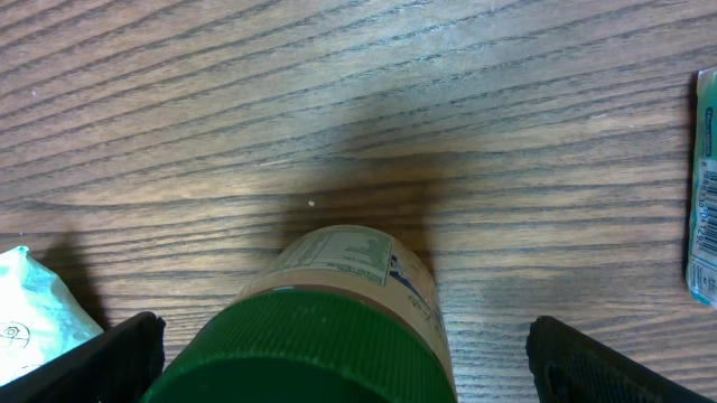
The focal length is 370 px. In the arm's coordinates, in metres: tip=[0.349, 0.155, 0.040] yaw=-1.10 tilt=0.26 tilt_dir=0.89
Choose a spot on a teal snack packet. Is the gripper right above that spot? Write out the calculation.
Teal snack packet: pixel (702, 217)
Where the gripper would land: (369, 267)
Error right in the picture ≈ 0.107 m
Error up in the picture ≈ 0.025 m
Picture right, in the arm's axes = (cos(yaw), sin(yaw)) = (cos(-1.10), sin(-1.10)) = (0.454, -0.891)
Picture up, in the arm's axes = (-sin(yaw), cos(yaw)) = (0.891, 0.454)
Move = error right × picture right + error up × picture up = 0.107 × (0.454, -0.891) + 0.025 × (0.891, 0.454) = (0.071, -0.084) m
Goal = tip + move = (0.349, 0.155) + (0.071, -0.084) = (0.420, 0.071) m
Length of the move = √(0.071² + (-0.084)²) = 0.110 m
Lined up (within 0.02 m)? 0.110 ≥ 0.02, so no
